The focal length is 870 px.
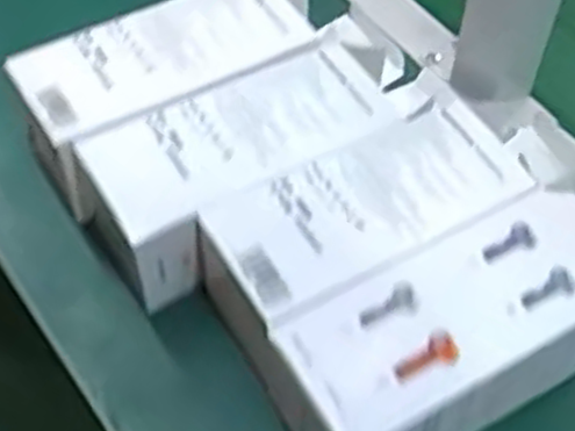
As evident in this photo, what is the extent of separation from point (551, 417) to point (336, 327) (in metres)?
0.22

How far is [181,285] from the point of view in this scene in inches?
18.57

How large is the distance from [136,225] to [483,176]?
0.583ft

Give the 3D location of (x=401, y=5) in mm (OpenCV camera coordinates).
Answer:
(85, -157, 640)

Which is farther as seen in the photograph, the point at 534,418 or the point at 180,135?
the point at 534,418

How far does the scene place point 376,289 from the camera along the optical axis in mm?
402

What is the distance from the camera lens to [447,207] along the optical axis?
43.2 centimetres

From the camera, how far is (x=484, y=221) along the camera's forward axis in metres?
0.42

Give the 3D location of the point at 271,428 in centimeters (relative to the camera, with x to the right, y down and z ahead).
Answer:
(-1.3, 16.7, 68.3)

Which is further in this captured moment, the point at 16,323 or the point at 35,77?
the point at 16,323

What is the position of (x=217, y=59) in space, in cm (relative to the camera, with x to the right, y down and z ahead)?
(-4.0, -8.9, 49.8)

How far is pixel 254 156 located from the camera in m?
0.45

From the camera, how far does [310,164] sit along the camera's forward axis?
447 millimetres

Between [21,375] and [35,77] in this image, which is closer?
[35,77]

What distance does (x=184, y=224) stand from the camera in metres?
0.43

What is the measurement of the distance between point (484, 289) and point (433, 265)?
0.03 m

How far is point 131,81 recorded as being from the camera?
1.588 feet

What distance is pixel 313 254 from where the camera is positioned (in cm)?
41.6

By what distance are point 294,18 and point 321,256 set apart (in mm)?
171

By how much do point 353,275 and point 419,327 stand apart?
0.04 meters

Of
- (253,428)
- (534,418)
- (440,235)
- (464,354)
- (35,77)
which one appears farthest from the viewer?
(253,428)

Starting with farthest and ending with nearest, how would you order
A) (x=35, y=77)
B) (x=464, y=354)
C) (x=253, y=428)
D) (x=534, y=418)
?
(x=253, y=428)
(x=534, y=418)
(x=35, y=77)
(x=464, y=354)

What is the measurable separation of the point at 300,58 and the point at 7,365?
39.75 inches
